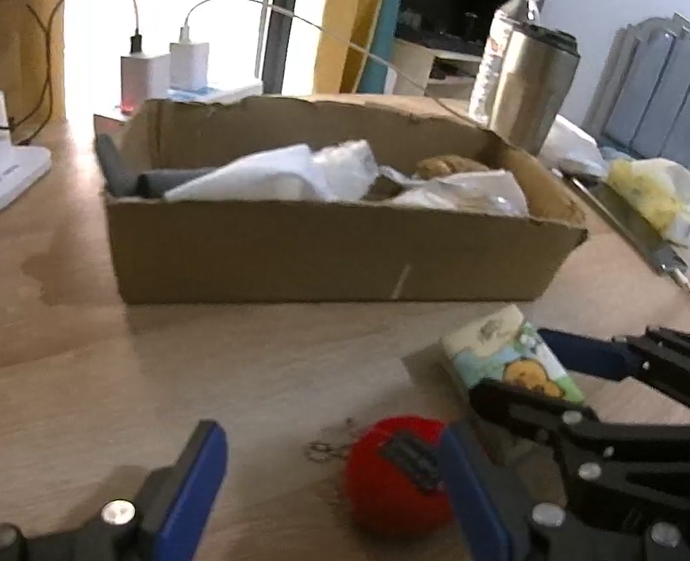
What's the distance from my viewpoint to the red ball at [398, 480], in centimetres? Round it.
about 13 cm
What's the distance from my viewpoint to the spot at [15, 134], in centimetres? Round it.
about 31 cm
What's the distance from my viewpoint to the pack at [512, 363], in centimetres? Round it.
about 18 cm
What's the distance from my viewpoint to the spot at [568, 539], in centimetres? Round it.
about 6 cm
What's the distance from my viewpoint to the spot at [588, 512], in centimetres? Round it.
about 10 cm
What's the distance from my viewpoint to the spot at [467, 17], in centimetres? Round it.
about 157 cm
